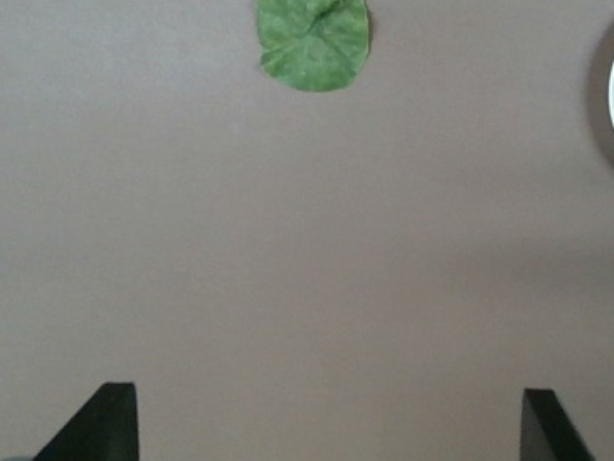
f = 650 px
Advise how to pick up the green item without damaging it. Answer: Pinch it gently by an edge.
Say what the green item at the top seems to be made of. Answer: It looks like thin leafy plant material, or an imitation of it.
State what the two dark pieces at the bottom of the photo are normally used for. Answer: They appear to be gripper fingers, used for grasping and holding objects.
Camera-to-lettuce at (313, 29) range? Answer in mm. Answer: The distance from the camera to the lettuce at (313, 29) is 577mm.
the depth at the point at (429, 426)? Answer in mm. Answer: From where the picture was taken, the point at (429, 426) is about 655mm away.
How far away from the viewer does the point at (587, 332) sit? Answer in mm. Answer: The estimated depth of the point at (587, 332) from the camera is 617mm.
Now find how far the point at (587, 332) is from the lettuce at (313, 29). Answer in mm. Answer: The Euclidean distance from the lettuce at (313, 29) to the point at (587, 332) measures 389mm.
